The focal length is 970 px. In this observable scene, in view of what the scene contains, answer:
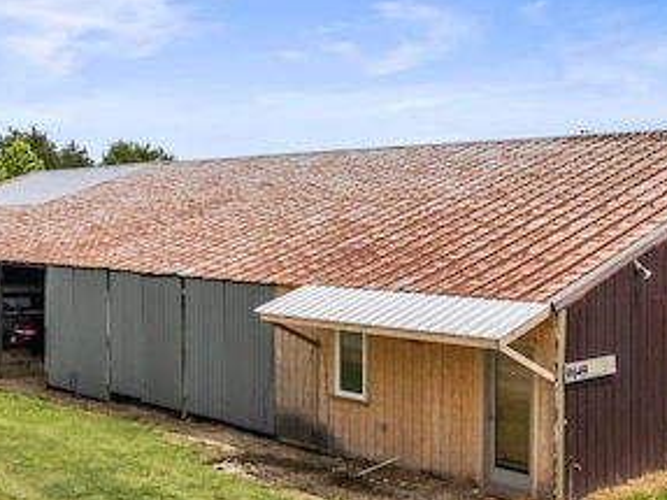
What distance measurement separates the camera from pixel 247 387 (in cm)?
1705

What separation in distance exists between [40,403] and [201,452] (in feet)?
19.1

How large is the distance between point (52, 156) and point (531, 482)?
6460 cm

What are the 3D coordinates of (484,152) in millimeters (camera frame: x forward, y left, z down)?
(22744, -3557, -2276)

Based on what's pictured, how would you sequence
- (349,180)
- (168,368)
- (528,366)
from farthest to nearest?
1. (349,180)
2. (168,368)
3. (528,366)

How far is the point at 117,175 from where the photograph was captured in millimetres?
33497

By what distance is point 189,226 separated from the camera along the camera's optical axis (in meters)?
22.6

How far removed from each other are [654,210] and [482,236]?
2.86m

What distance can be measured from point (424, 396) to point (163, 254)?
8.21m

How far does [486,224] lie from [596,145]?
469 cm

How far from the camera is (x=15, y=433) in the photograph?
17.0 m

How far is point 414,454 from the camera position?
14.2m

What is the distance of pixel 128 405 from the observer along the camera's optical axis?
1963 cm

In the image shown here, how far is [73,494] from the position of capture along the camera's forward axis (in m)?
13.0

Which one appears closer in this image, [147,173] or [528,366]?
[528,366]

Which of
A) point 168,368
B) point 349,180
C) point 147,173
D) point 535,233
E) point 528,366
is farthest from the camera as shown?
point 147,173

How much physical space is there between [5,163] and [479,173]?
42.6 m

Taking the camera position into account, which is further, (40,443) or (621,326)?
(40,443)

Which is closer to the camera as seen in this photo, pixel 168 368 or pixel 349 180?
pixel 168 368

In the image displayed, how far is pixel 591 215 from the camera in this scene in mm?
15577

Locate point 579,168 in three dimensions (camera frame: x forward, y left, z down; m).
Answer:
(18.61, -4.77, -1.57)

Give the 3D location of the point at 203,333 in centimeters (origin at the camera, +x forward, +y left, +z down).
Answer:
(1810, 241, 157)

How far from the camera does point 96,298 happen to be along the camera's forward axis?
20.6m
